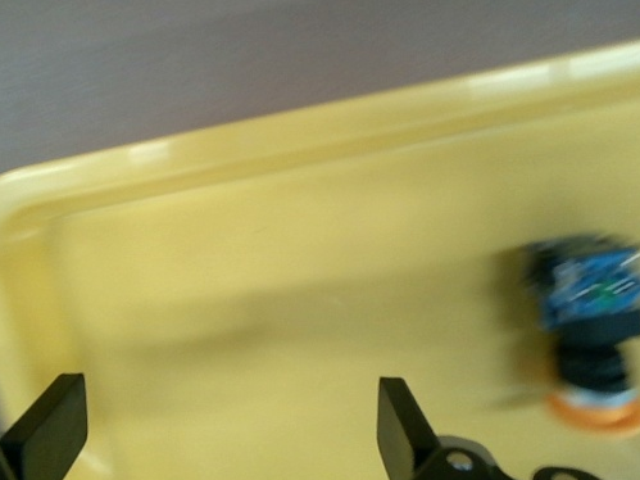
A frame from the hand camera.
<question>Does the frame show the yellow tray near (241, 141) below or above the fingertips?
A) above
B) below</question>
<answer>A) above</answer>
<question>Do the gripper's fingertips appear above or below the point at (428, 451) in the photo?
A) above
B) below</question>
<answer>A) above</answer>
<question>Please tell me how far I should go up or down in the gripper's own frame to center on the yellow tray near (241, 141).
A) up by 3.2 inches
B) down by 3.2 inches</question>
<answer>A) up by 3.2 inches</answer>
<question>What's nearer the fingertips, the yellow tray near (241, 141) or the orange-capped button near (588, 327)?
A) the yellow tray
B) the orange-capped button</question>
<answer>A) the yellow tray</answer>
